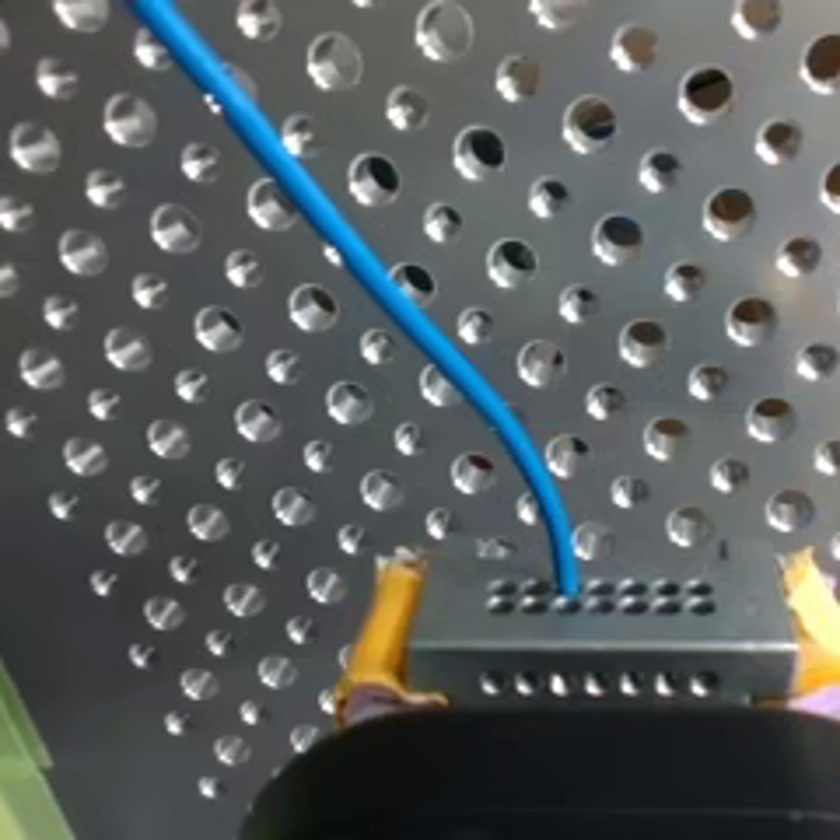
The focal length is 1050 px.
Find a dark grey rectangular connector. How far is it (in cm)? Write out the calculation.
Pixel: (659, 638)
Edge pixels: (414, 624), (789, 624)
Size in pixels = 789 - 414 = 375 px
Real size ≈ 4.0 cm
Distance = focal length × real size / size in pixels = 1050 × 4.0 / 375 = 11.2 cm
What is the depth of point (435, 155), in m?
0.185
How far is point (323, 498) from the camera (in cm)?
22.0
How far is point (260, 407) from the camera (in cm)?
21.7
